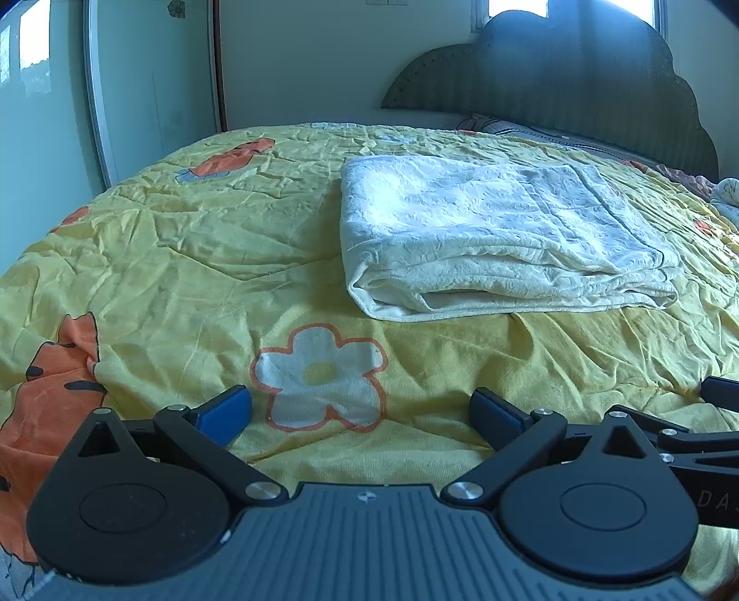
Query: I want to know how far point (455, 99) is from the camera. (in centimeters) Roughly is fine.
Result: 123 cm.
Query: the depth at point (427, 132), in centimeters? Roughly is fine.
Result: 67 cm.
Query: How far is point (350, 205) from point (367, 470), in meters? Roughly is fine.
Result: 0.19 m.
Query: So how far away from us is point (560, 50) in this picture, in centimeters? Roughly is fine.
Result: 100 cm.
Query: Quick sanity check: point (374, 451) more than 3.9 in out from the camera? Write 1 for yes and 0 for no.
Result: 1
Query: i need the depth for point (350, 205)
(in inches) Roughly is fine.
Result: 10 in.
